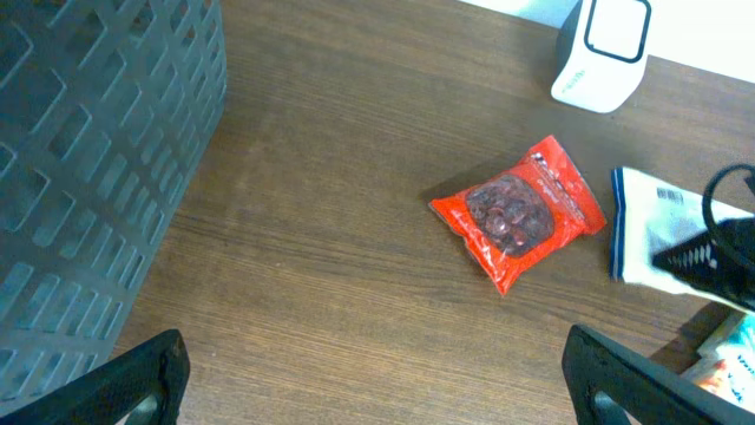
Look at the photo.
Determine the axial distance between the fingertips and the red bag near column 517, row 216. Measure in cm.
27.0 centimetres
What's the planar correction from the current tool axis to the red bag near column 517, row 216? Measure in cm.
right by 13.8 centimetres / down by 9.8 centimetres
